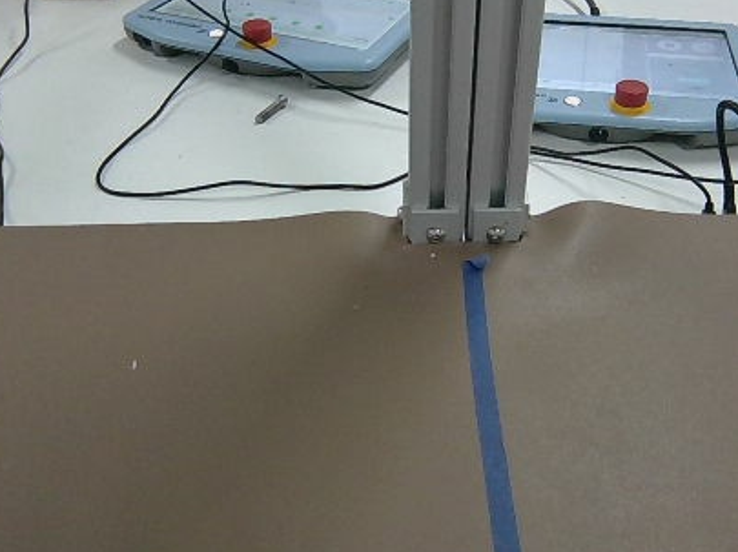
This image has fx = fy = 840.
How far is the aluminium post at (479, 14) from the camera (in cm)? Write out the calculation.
Real size ≈ 6.1 cm
Endpoints: (412, 13), (545, 16)
Size in pixels = sqrt((545 - 412)^2 + (16 - 13)^2) = 133 px
Distance from the camera = focal length * real size / size in pixels = 840 * 6.1 / 133 = 38.5 cm
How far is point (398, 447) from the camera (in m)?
0.355
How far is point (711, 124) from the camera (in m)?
0.732
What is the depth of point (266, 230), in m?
0.473
